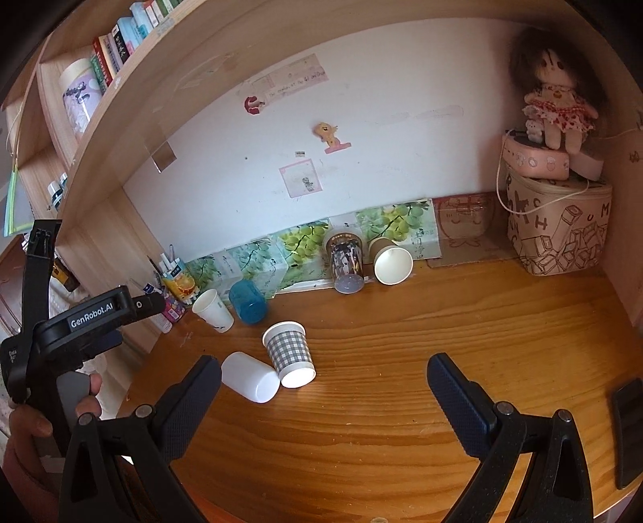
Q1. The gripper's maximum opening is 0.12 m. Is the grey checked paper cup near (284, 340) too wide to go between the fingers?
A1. No.

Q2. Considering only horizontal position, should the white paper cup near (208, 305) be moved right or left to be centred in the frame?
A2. Right.

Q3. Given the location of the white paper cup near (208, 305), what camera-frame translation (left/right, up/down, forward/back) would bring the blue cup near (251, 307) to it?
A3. 0.097 m to the left, 0.002 m up, 0.002 m back.

